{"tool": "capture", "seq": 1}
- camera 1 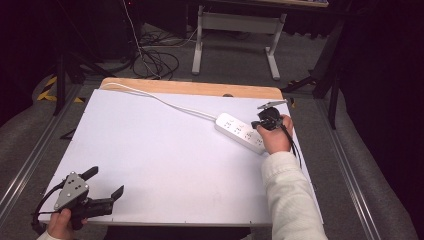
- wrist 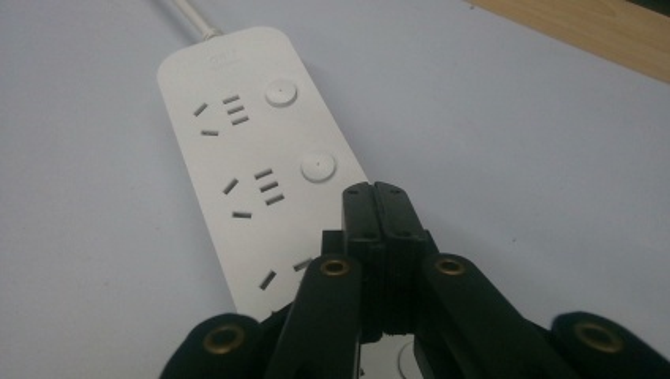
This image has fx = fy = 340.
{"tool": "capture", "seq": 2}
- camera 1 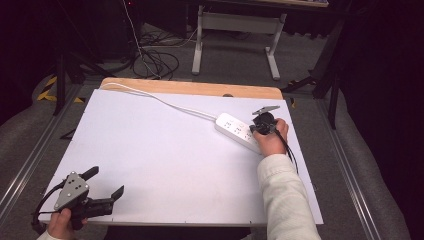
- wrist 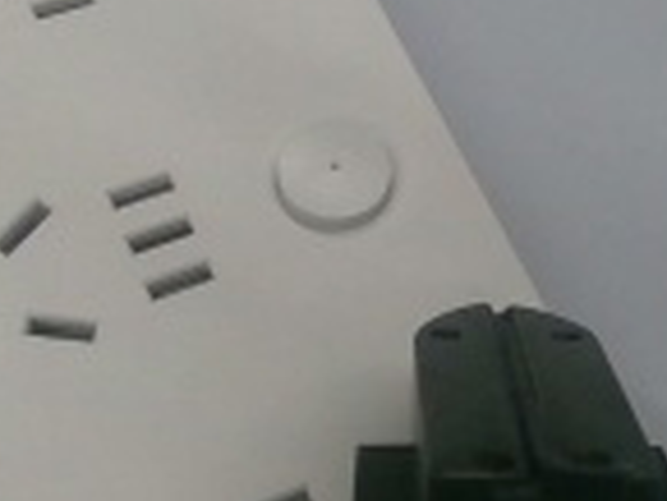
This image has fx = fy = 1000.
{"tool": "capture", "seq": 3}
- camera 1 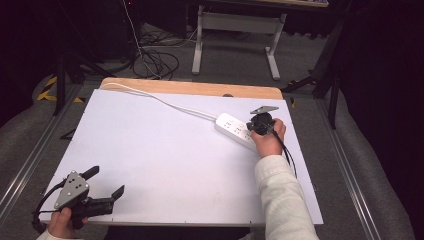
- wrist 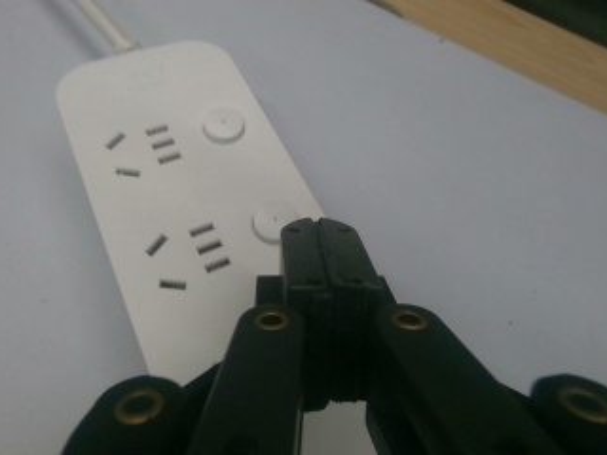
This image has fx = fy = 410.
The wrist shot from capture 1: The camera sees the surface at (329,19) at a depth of 216 mm.
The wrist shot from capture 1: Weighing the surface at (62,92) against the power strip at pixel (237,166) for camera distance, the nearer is the power strip at pixel (237,166).
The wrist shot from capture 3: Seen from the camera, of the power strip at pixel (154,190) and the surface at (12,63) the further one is the surface at (12,63).
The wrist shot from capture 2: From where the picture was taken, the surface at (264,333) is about 112 mm away.
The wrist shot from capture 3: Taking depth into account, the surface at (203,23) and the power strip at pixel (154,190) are 121 mm apart.
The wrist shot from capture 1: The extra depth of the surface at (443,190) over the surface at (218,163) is 34 mm.
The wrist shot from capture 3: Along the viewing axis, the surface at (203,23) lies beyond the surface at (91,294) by 67 mm.
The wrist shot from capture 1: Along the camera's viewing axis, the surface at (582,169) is 184 mm out.
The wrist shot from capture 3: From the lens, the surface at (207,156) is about 135 mm away.
